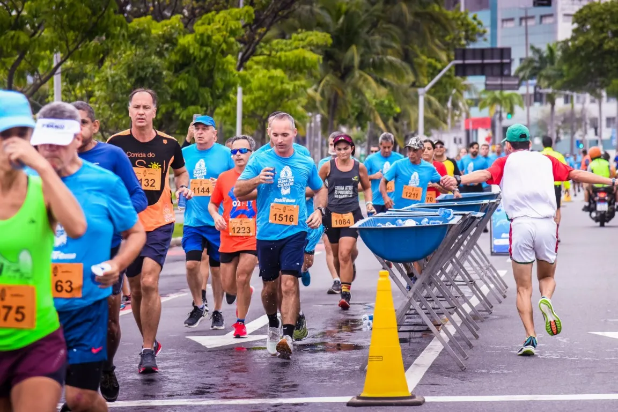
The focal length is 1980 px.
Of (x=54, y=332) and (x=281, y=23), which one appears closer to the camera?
(x=54, y=332)

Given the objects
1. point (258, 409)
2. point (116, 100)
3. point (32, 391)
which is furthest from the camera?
point (116, 100)

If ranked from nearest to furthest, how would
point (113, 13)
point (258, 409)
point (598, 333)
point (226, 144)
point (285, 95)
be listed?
point (258, 409)
point (598, 333)
point (226, 144)
point (113, 13)
point (285, 95)

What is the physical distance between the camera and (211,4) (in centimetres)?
5386

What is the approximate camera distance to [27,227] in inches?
306

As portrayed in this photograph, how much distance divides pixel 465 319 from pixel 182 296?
24.9 ft

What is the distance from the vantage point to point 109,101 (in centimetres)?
4868

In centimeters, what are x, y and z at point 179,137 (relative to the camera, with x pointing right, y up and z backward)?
(-359, 190, -5524)

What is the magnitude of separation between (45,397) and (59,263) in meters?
1.48

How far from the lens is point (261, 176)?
51.0 ft

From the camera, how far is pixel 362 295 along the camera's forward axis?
24.2 m

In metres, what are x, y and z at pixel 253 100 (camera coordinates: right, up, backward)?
(-1.84, 3.51, -65.71)

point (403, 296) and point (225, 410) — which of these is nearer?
point (225, 410)

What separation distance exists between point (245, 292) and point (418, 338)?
1.61m

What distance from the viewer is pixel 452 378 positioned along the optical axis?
14201 millimetres

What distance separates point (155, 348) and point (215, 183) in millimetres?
4990

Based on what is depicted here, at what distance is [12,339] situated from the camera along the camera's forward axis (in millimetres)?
7728

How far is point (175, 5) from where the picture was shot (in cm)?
4924

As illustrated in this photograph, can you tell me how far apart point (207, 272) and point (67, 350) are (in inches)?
506

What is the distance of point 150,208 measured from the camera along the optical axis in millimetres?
15551

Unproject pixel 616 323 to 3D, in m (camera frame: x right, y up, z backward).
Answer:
(2.98, -1.14, -19.25)

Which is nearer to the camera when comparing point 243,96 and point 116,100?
point 116,100

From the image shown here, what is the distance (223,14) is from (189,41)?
4.86 ft
